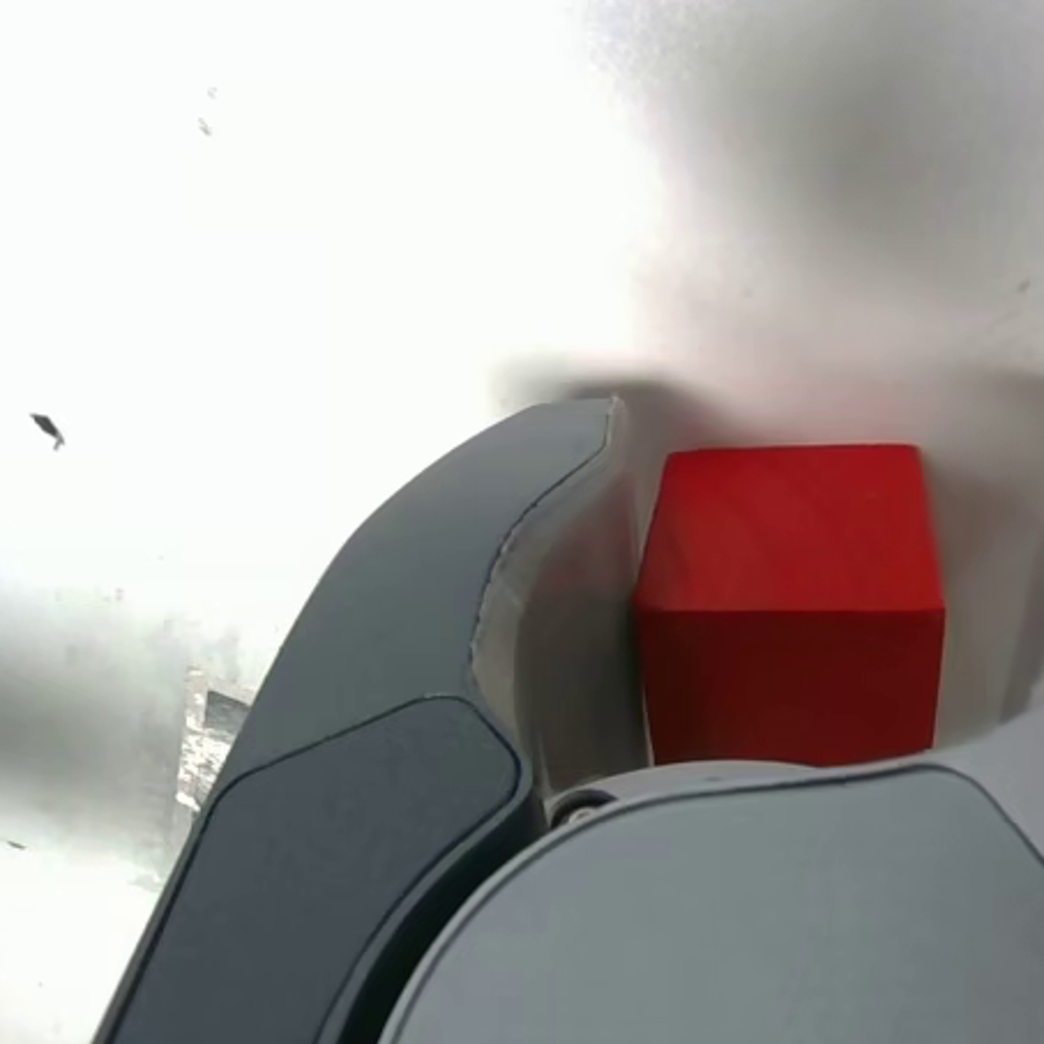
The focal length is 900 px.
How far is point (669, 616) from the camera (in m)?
0.113
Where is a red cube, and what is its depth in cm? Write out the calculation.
Pixel: (791, 595)
Endpoints: (637, 604), (943, 604)
Size in the image = 943 - 637 = 306 px
Physical size ≈ 3.7 cm
Depth = focal length × physical size / size in the image = 900 × 3.7 / 306 = 10.9 cm
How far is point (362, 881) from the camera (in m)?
0.063
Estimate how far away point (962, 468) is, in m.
0.141
